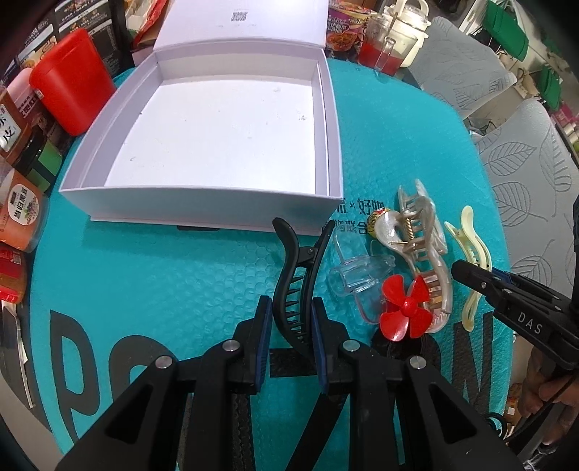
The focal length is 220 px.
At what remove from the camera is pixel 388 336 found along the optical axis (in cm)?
13.3

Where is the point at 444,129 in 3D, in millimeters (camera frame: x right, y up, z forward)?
(241, 179, 245)

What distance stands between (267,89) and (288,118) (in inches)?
2.41

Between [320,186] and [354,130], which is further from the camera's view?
[354,130]

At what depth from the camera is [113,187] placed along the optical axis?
109 millimetres

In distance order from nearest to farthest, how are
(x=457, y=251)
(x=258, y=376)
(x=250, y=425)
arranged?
(x=258, y=376), (x=250, y=425), (x=457, y=251)

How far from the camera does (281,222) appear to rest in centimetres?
12.8

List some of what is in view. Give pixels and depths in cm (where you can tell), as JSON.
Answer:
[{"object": "red canister", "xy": [70, 83]}, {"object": "red propeller", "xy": [405, 308], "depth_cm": 13.8}, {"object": "teal bubble mat", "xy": [162, 275], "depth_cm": 15.2}, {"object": "black hair clip", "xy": [295, 268], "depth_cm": 11.7}]

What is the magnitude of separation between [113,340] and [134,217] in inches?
4.15

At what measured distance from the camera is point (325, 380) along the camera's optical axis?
0.066m

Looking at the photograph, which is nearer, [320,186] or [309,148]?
[320,186]

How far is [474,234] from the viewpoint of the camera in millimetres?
143

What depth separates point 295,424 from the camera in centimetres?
13.1

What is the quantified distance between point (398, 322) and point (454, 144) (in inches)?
11.50

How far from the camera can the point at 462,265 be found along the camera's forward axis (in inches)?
5.60

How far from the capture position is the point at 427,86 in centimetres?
45.4

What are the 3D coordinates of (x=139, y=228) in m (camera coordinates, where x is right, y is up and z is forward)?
(-0.127, 0.015, 0.159)

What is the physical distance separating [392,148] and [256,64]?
197 millimetres
